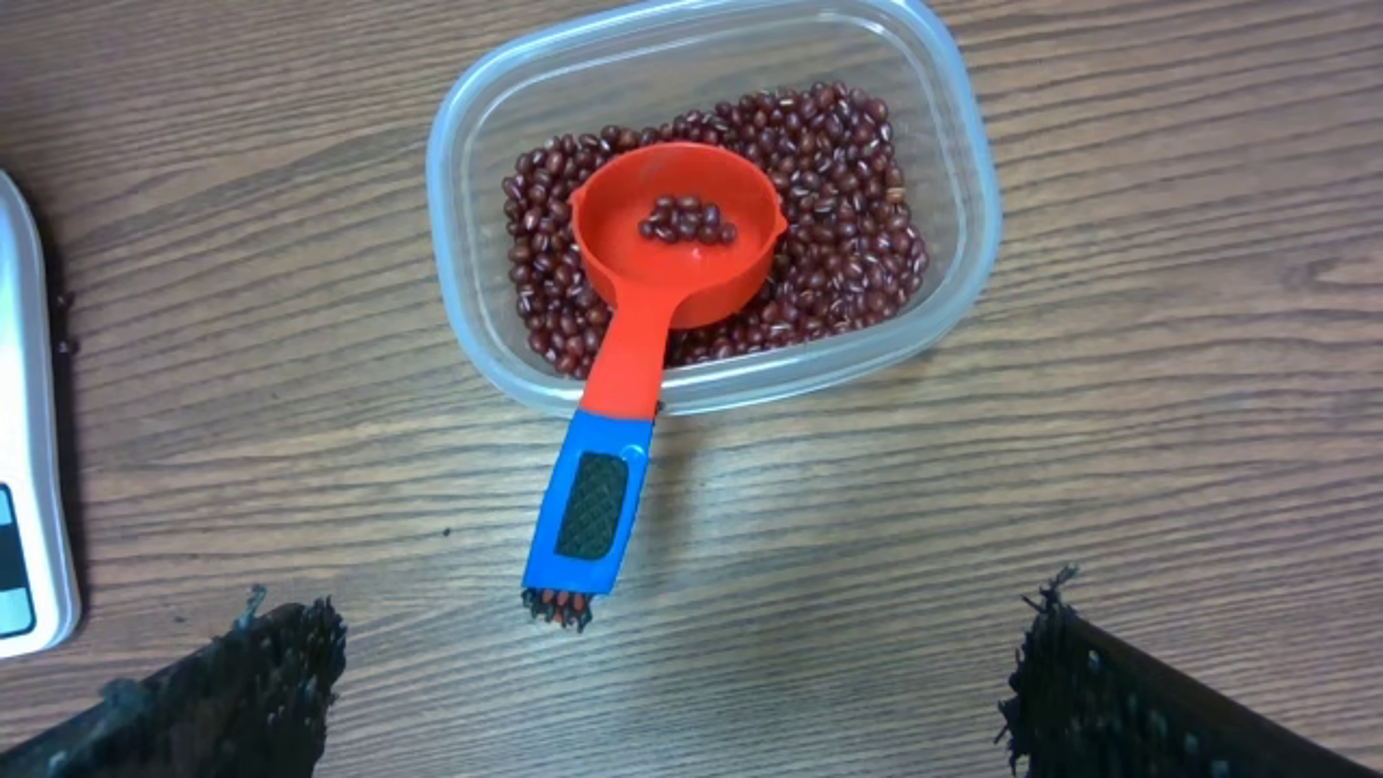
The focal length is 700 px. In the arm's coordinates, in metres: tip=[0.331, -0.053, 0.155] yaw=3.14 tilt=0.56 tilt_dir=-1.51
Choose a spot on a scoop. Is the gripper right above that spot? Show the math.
Scoop: at (578, 554)
Spot straight below the gripper: (705, 540)
Error right in the image ≈ -0.028 m
Error up in the image ≈ 0.005 m
Image right, in the arm's axes = (cos(yaw), sin(yaw)) = (cos(3.14), sin(3.14)) = (-1.000, 0.002)
Image up, in the arm's axes = (-sin(yaw), cos(yaw)) = (-0.002, -1.000)
Move = error right · image right + error up · image up = -0.028 · (-1.000, 0.002) + 0.005 · (-0.002, -1.000) = (0.028, -0.005) m
Goal = tip + move = (0.331, -0.053) + (0.028, -0.005) = (0.359, -0.058) m
Distance to move = √(0.028² + (-0.005)²) = 0.028 m
Lined up (within 0.02 m)? 0.028 ≥ 0.02, so no
